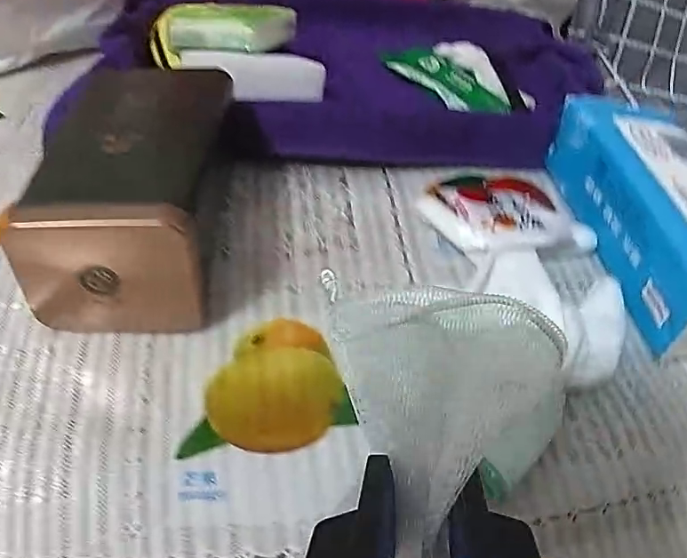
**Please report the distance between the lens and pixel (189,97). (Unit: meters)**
0.239 m.

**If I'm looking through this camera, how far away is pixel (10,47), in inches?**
13.8 in.

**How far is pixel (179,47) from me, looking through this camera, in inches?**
13.2 in.

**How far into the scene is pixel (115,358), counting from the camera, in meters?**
0.217 m.

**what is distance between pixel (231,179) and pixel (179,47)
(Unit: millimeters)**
120 mm.

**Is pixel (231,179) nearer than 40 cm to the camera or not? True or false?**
True.

